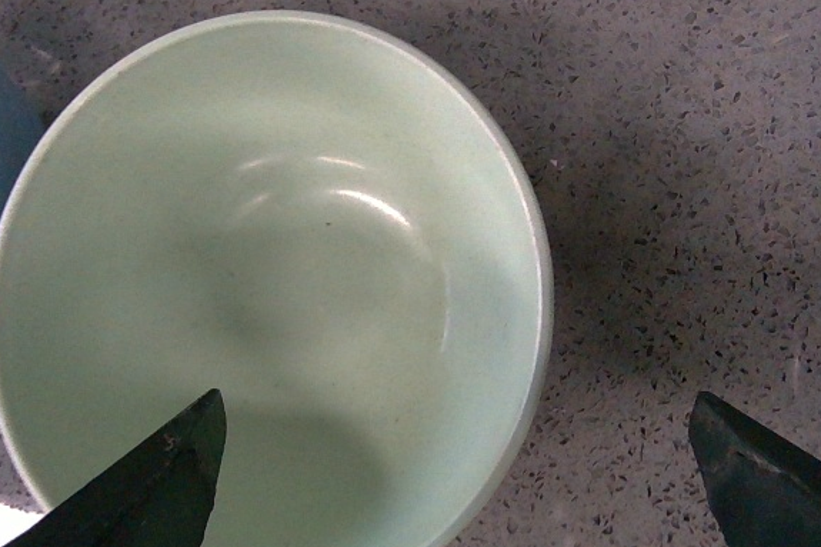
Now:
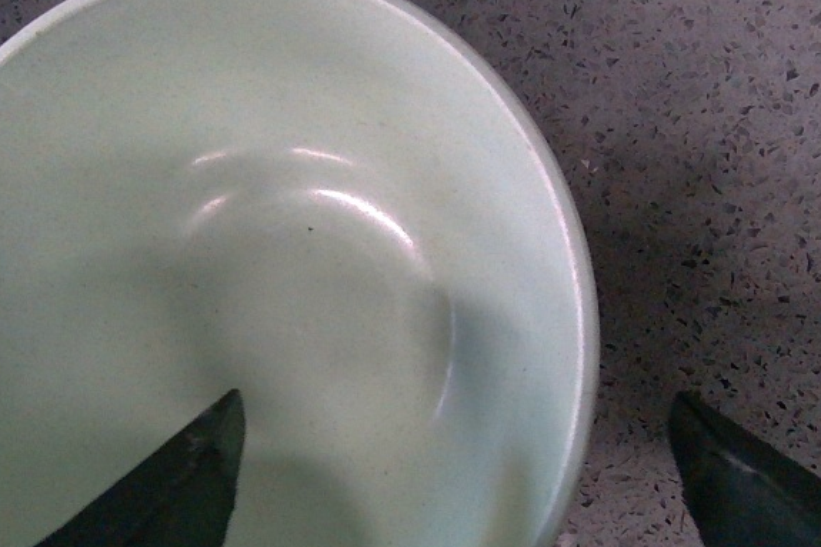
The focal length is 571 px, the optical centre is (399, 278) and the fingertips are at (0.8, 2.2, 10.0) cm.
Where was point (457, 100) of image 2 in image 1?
[445, 116]
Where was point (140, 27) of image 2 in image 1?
[195, 66]
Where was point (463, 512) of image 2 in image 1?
[459, 447]
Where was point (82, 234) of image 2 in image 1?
[140, 234]
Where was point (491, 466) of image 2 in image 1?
[479, 412]
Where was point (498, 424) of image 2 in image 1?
[483, 379]
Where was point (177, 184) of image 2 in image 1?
[217, 190]
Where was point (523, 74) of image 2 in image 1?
[500, 91]
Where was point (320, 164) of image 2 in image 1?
[336, 169]
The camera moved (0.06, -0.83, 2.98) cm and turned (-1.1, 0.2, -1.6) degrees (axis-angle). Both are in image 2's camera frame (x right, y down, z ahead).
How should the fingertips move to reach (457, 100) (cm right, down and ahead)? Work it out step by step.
Match in image 1: (445, 116)
Lens distortion: small
Corrected for the turn = (445, 116) rotated by (1.1, -0.2, 1.6) degrees = (448, 105)
Shift in x = 448 − 457 = -9 px, too small to triangulate
Depth by eye ≈ 9.5 cm
Right of the camera = (x − centre x) × depth / focal length = (457 − 399) × 9.5 / 571 = 1.0 cm
Down from the camera = (y − centre y) × depth / focal length = (100 − 278) × 9.5 / 571 = -3.0 cm
Offset = (right, down, depth) − fingertips = (1.0, -3.0, 9.5) − (0.8, 2.2, 10.0) = (0.2, -5.2, -0.5) cm
Would the fingertips close on that exact spot? no
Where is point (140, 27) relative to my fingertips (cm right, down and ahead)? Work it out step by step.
Match in image 1: (195, 66)
Lens distortion: small
Corrected for the turn = (195, 66) rotated by (1.1, -0.2, 1.6) degrees = (197, 47)
Shift in x = 197 − 140 = 57 px
Pixels from centre = 197 − 399 = -202 px
Depth = (focal length × move right − pixels from centre × move ahead) / shift = (571 × 0.06 − (-202) × 2.98) / 57 = (34.26 − (-601.96)) / 57 = 636.22 / 57 = 11.2 cm
Right of the camera = (x − centre x) × depth / focal length = (140 − 399) × 11.2 / 571 = -5.1 cm
Down from the camera = (y − centre y) × depth / focal length = (27 − 278) × 11.2 / 571 = -4.9 cm
Offset = (right, down, depth) − fingertips = (-5.1, -4.9, 11.2) − (0.8, 2.2, 10.0) = (-5.9, -7.1, 1.2) cm
Would the fingertips close on that exact spot? no
